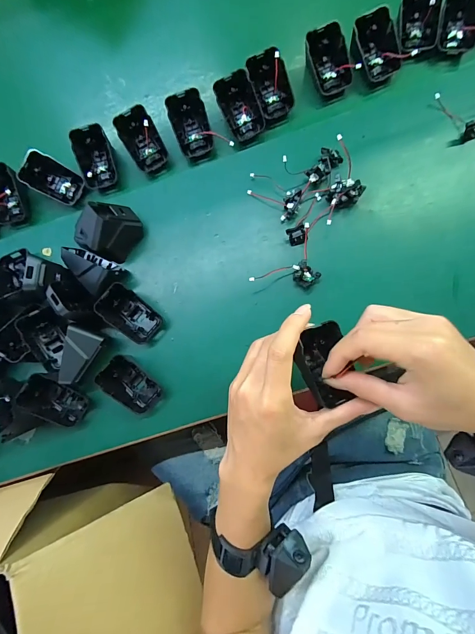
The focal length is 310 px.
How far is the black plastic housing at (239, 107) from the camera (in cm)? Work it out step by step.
Endpoints: (226, 76), (255, 141)
Physical size ≈ 8.6 cm
Size in the image = √((255 - 226)² + (141 - 76)²) = 71 px
Distance from the camera = focal length × physical size / size in the image = 310 × 8.6 / 71 = 37.5 cm
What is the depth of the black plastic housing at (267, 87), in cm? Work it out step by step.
Endpoints: (260, 53), (284, 120)
Physical size ≈ 8.6 cm
Size in the image = √((284 - 260)² + (120 - 53)²) = 71 px
Distance from the camera = focal length × physical size / size in the image = 310 × 8.6 / 71 = 37.5 cm
